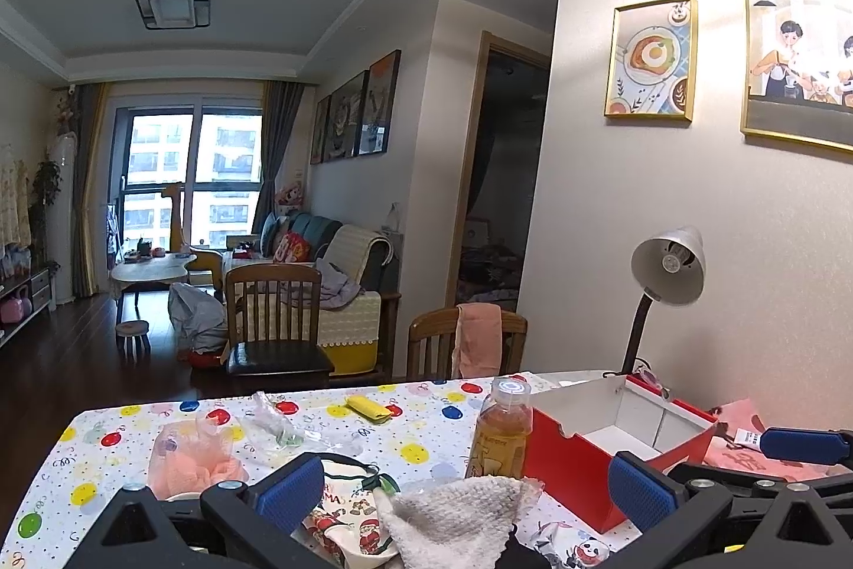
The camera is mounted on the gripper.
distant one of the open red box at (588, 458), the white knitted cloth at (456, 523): the open red box
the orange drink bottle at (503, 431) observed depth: 46.6 centimetres
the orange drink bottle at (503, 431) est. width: 5.8 centimetres
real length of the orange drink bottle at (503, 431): 11.1 centimetres
